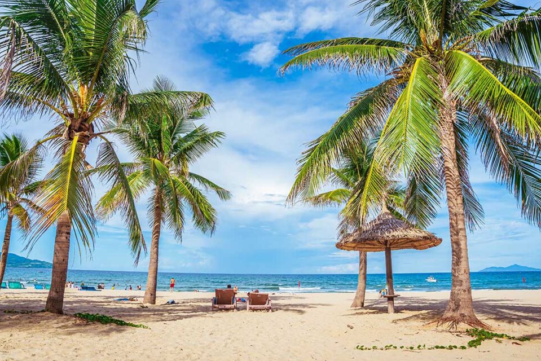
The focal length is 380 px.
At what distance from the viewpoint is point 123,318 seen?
1001 centimetres

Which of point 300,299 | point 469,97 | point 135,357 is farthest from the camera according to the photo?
point 300,299

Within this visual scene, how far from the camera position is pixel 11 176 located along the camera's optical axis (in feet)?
26.9

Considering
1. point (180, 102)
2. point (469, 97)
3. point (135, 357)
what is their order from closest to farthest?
point (135, 357) → point (469, 97) → point (180, 102)

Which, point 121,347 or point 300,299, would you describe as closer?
point 121,347

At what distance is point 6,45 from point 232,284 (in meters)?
66.5

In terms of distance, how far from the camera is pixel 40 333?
21.2 feet

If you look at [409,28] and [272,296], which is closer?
[409,28]

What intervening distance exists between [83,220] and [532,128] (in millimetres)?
7692

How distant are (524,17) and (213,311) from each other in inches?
464

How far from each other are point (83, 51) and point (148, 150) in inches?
251

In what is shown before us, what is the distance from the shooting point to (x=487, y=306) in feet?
44.2

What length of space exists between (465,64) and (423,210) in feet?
18.7

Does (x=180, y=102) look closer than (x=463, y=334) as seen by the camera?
No

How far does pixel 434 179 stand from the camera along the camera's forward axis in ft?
22.1

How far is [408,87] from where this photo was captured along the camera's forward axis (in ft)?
21.7

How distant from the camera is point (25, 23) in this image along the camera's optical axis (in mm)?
7640

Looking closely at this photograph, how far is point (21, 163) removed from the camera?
8086 mm

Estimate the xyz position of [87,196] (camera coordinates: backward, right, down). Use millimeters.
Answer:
(-7216, -3520, 309)

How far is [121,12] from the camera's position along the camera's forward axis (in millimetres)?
7707

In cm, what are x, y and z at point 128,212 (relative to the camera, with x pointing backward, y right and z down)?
(-910, -344, 78)

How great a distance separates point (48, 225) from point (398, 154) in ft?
18.5

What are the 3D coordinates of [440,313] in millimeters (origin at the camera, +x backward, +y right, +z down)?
(-11018, 4916, 3854)
